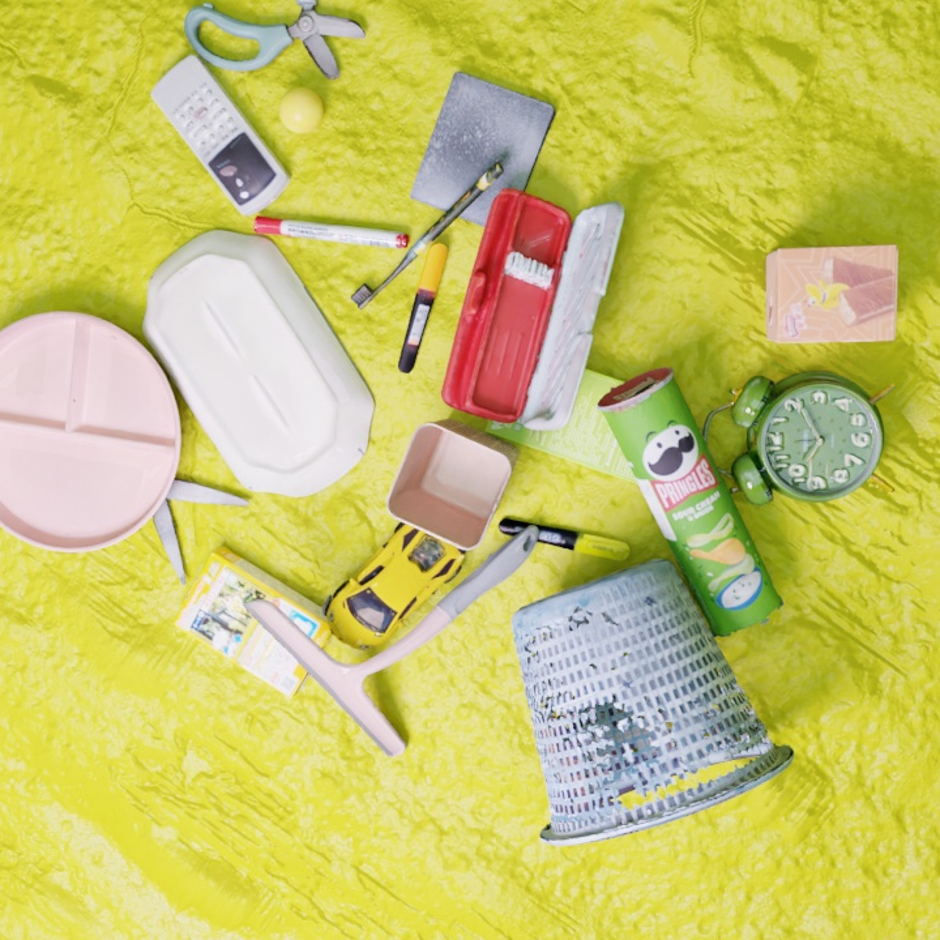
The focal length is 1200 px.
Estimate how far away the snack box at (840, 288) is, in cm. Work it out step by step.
Edge pixels: (765, 292), (898, 292)
Actual span ≈ 11.1 cm
Apparent span = 898 − 765 = 133 px
Depth = focal length × actual span / apparent span = 1200 × 11.1 / 133 = 100.2 cm
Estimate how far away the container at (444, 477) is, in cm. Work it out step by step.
Edge pixels: (473, 428), (428, 534)
Actual span ≈ 10.2 cm
Apparent span = √((473 − 428)² + (534 − 428)²) = 115 px
Depth = focal length × actual span / apparent span = 1200 × 10.2 / 115 = 106.4 cm
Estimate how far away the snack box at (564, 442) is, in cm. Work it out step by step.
Edge pixels: (486, 425), (633, 474)
Actual span ≈ 14.1 cm
Apparent span = √((633 − 486)² + (474 − 425)²) = 155 px
Depth = focal length × actual span / apparent span = 1200 × 14.1 / 155 = 109.2 cm
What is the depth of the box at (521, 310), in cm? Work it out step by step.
Edge pixels: (555, 205), (497, 421)
Actual span ≈ 19.0 cm
Apparent span = √((555 − 497)² + (421 − 205)²) = 224 px
Depth = focal length × actual span / apparent span = 1200 × 19.0 / 224 = 101.8 cm
